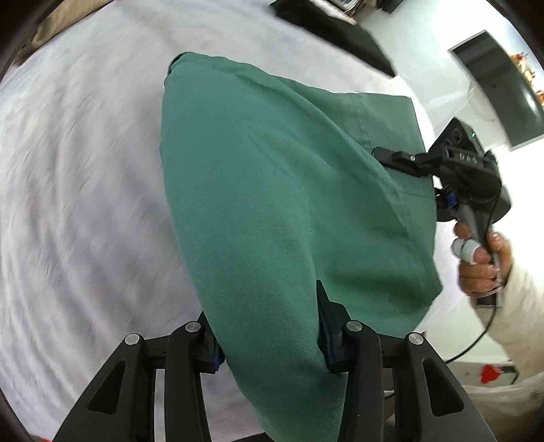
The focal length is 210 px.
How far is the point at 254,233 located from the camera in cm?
9.3

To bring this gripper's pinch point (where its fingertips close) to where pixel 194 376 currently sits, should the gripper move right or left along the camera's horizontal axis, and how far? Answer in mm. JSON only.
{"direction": "left", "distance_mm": 25}

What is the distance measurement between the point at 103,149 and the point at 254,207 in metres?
0.237

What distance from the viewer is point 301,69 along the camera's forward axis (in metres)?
0.331

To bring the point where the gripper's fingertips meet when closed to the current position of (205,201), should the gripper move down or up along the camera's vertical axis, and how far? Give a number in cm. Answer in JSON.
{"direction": "up", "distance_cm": 5.0}

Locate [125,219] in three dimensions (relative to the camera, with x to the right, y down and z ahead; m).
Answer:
(-0.159, -0.014, 0.186)

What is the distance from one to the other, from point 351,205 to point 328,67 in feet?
1.288

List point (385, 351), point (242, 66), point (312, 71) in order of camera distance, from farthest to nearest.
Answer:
point (312, 71)
point (242, 66)
point (385, 351)

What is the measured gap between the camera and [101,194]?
0.176m

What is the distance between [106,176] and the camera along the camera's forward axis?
180 millimetres

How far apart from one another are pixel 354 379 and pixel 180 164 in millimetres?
133

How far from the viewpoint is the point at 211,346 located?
73mm

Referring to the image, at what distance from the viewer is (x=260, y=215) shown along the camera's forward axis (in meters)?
0.098

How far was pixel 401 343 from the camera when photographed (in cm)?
6.9

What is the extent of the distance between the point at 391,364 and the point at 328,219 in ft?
0.495

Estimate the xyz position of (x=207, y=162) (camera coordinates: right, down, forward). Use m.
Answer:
(-0.036, -0.038, 0.106)

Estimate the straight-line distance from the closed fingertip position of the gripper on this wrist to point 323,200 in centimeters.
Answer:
10.6

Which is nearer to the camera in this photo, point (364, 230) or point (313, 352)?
point (313, 352)

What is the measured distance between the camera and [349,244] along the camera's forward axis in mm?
201

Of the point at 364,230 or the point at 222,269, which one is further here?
the point at 364,230

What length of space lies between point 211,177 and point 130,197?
0.155 meters

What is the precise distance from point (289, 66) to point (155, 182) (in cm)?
34.7

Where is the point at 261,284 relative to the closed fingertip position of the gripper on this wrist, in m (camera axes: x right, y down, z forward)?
(-0.004, -0.014, -0.047)

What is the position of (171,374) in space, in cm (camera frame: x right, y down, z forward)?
(-3.3, 4.5, 5.0)

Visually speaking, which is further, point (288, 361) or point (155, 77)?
point (155, 77)

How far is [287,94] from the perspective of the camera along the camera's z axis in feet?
0.648

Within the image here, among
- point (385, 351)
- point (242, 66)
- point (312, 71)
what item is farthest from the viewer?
point (312, 71)
